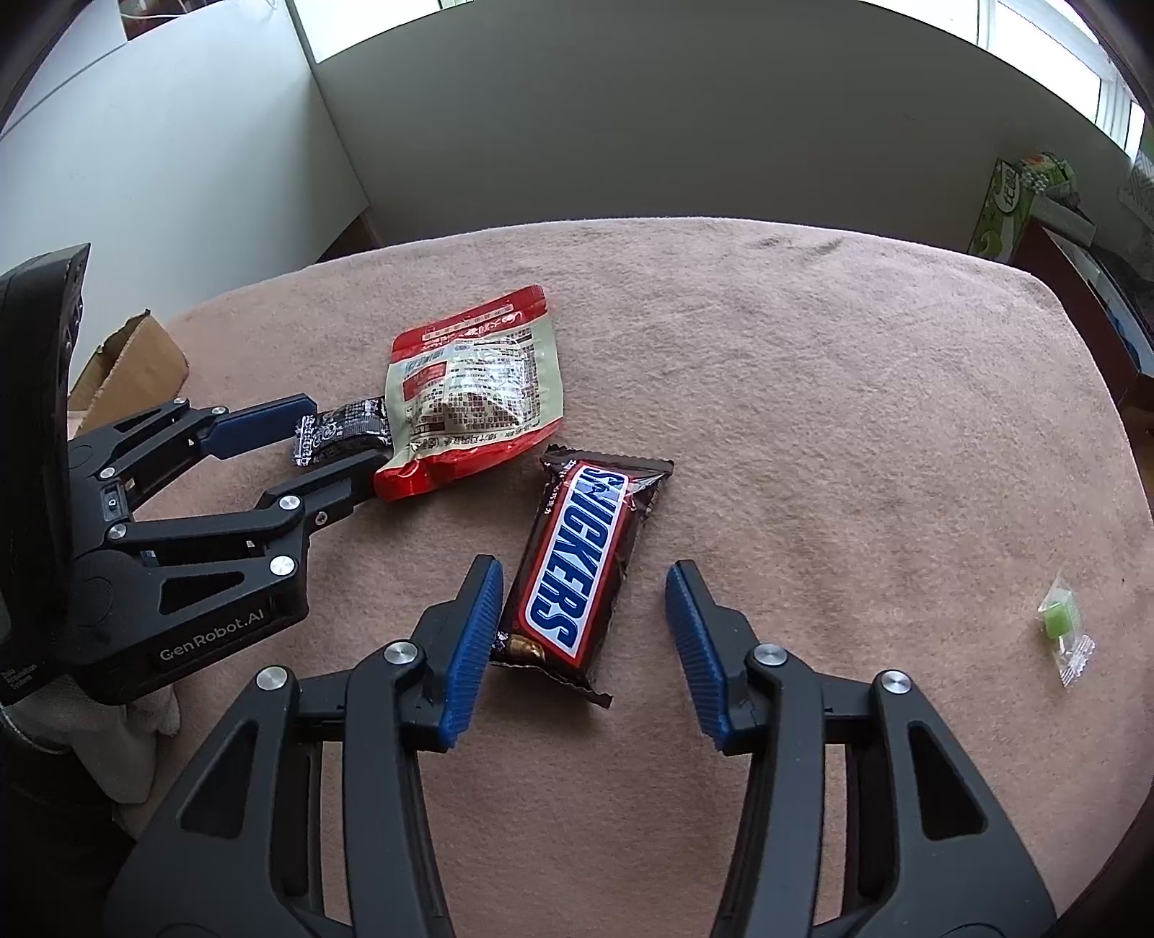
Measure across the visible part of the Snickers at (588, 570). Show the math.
Real span ≈ 2.8 cm
Edge pixels: (524, 554), (623, 580)
Span in pixels = sqrt((623 - 524)^2 + (580 - 554)^2) = 102 px
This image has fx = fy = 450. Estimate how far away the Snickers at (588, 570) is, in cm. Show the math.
Distance from the camera = focal length * real span / span in pixels = 450 * 2.8 / 102 = 12.4 cm
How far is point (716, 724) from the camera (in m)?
0.07
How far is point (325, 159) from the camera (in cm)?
53.6
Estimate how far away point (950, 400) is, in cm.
13.8
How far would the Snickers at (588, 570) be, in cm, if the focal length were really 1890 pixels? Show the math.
Distance from the camera = focal length * real span / span in pixels = 1890 * 2.8 / 102 = 51.9 cm
